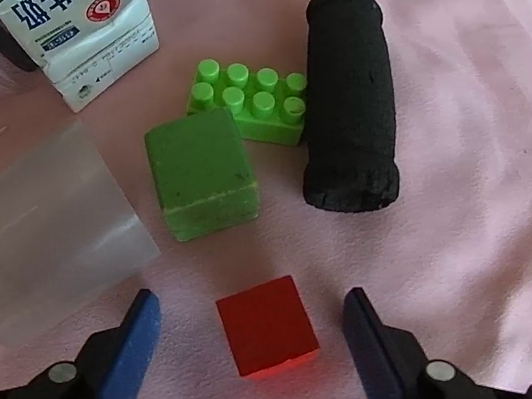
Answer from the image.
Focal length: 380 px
Prompt: If you average the pixel positions of the green cube at (203, 180) and the black cloth roll, is the result to the left or right of the green cube at (203, 180)?
a) right
b) left
Response: a

Prompt: Moving sideways at a steady speed, the black cloth roll would exit the picture slowest by heading which way, right or left?
a) left
b) right
Response: a

Prompt: Moving your eyes upward from the bottom of the picture, which do you hit first: the red cube at (266, 323) or the green studded brick at (266, 106)?
a) the red cube
b) the green studded brick
Response: a

Prompt: Which of the red cube at (266, 323) or the green studded brick at (266, 106) could the wrist camera touch with a shorter straight move?
a) the green studded brick
b) the red cube
Response: b

